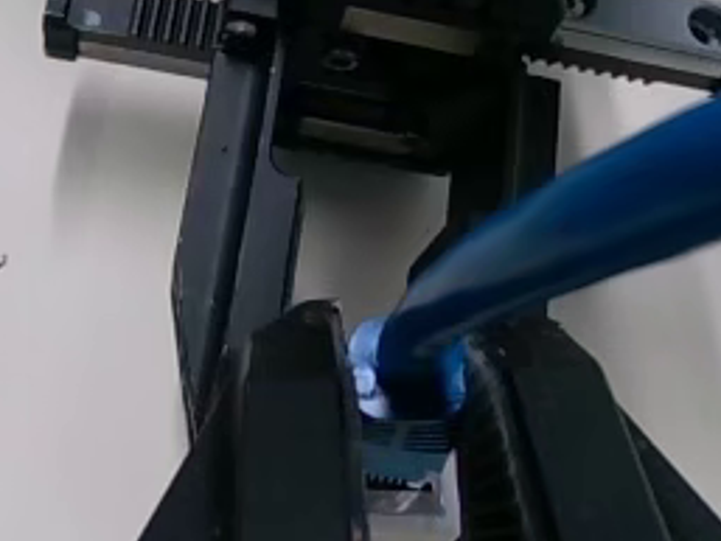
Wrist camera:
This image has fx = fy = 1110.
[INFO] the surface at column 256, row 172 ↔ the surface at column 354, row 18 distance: 2.3 centimetres
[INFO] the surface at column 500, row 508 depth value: 7.4 centimetres
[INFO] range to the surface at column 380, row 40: 14.3 centimetres
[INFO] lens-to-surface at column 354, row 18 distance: 13.6 centimetres
